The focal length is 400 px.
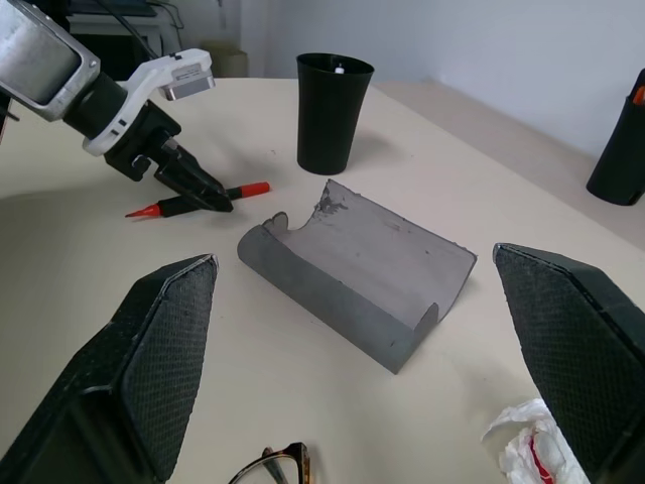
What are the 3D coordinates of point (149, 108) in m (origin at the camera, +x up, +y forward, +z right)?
(0.107, 0.316, -0.136)

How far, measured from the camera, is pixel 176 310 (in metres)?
0.07

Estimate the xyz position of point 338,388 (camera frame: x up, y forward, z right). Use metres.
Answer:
(-0.089, 0.242, 0.012)

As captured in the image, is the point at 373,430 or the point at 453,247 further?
the point at 453,247

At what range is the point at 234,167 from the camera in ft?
1.47

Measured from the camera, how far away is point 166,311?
0.07 meters

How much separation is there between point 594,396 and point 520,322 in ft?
0.08

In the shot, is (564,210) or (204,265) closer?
(204,265)

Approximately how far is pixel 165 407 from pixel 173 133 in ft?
1.02

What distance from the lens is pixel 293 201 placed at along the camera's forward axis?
15.98 inches

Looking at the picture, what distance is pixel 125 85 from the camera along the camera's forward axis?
12.20 inches

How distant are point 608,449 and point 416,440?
177 mm

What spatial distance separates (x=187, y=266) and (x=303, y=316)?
20.6cm

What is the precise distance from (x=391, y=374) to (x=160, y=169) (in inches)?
9.45

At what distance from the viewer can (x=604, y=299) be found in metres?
0.07

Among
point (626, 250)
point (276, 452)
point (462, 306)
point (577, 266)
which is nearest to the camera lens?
point (577, 266)

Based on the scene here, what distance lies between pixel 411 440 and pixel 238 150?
0.37 m

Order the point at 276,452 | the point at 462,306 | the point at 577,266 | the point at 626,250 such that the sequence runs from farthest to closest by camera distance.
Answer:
the point at 626,250, the point at 462,306, the point at 276,452, the point at 577,266

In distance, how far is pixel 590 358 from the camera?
6.6 centimetres

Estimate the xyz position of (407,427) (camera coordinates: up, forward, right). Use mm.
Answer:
(-106, 227, 51)

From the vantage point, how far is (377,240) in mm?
361

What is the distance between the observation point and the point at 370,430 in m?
0.22

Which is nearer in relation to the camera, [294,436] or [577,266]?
[577,266]
